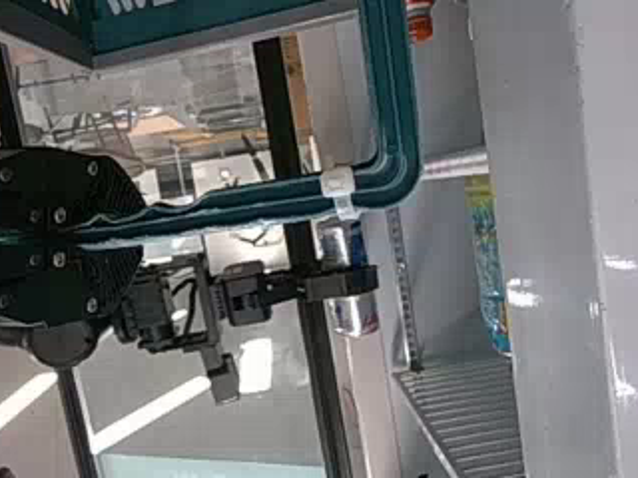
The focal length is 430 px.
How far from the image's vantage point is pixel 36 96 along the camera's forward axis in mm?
726

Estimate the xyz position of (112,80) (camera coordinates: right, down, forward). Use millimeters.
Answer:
(-354, -272, 708)

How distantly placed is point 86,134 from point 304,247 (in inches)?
17.66

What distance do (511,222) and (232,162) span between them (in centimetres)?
61.6

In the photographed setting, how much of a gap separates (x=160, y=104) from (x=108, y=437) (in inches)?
24.13

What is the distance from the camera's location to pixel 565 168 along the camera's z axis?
10.6 centimetres

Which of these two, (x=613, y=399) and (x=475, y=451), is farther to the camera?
(x=475, y=451)

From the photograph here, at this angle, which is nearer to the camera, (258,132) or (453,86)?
(453,86)

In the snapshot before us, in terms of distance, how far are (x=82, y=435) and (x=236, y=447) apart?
308mm

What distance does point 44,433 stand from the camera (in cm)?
170.9

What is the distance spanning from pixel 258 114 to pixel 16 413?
1.800 metres

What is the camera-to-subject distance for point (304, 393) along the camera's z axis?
68.9 cm

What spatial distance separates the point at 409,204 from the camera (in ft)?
2.047

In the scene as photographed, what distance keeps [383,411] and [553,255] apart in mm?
593

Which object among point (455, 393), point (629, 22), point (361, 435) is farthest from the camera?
point (361, 435)

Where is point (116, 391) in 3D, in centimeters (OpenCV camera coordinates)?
(-36.8, 27.8, 75.4)

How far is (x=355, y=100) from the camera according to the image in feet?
1.979

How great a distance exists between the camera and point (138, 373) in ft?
2.435

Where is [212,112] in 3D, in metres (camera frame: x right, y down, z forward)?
(-0.176, -0.208, 0.695)

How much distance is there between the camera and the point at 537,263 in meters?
0.123

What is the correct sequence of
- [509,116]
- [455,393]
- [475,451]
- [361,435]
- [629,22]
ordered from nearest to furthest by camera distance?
[629,22] → [509,116] → [475,451] → [455,393] → [361,435]

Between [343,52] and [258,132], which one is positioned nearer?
[343,52]

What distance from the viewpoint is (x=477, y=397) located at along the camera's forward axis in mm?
551
